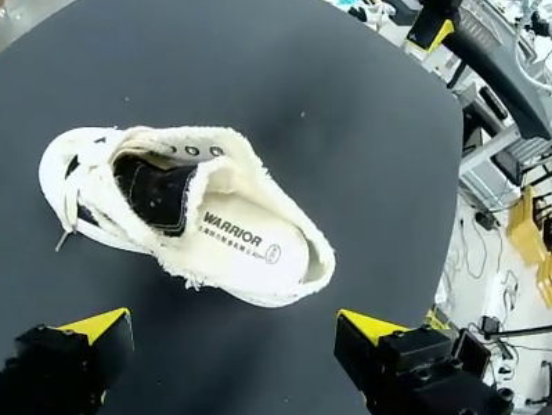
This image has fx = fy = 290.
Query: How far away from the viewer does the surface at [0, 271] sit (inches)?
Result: Roughly 7.0 inches
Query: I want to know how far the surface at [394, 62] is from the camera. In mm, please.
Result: Roughly 456 millimeters
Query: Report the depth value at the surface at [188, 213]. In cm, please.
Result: Roughly 15.4 centimeters
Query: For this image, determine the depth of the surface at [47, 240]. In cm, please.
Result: Roughly 20.6 centimeters
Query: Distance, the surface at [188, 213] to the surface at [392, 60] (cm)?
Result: Roughly 48.6 centimeters
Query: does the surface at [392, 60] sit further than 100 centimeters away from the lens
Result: No
